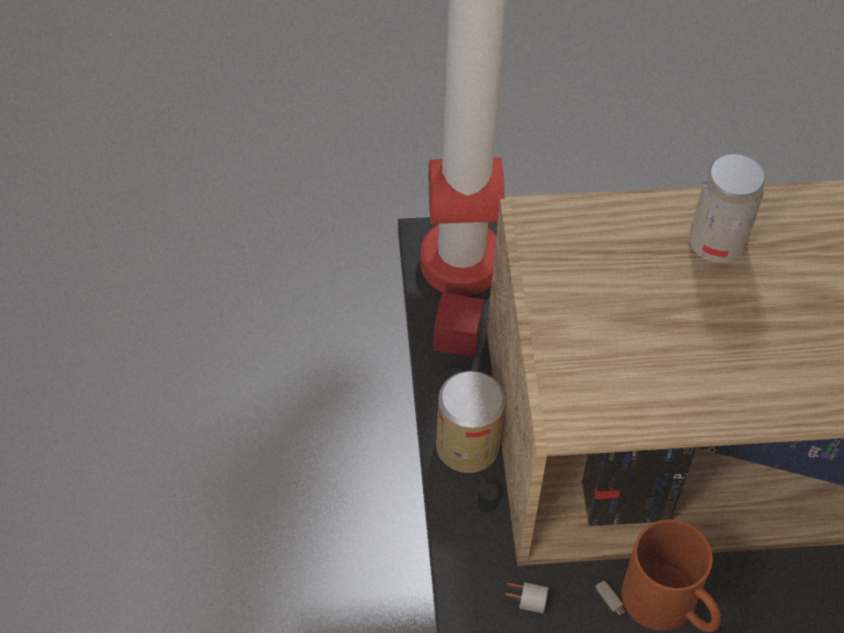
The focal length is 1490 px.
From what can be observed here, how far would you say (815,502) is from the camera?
1699 millimetres

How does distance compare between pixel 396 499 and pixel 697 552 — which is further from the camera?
pixel 396 499

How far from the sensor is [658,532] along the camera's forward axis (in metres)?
1.597

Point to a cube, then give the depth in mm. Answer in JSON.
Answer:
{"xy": [458, 324], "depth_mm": 1780}

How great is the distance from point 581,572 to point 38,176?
1517 millimetres

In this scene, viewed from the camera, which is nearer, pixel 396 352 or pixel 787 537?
pixel 787 537

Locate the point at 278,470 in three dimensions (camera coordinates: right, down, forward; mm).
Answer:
(-233, 250, 2413)

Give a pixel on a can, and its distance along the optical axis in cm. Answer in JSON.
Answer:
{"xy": [469, 421], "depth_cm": 163.5}

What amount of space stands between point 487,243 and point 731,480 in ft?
1.386

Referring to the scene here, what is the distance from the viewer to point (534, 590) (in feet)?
5.275

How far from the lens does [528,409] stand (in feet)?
4.888

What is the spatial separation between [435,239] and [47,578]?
0.884 metres

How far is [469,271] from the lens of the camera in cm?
184.7

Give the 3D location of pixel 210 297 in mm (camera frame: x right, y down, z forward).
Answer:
(-370, -33, 2608)

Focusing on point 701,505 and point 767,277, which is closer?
point 767,277

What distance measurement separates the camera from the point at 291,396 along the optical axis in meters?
2.494

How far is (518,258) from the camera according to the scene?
158.4cm

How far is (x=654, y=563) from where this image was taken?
65.25 inches

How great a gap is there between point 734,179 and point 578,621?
0.505 metres
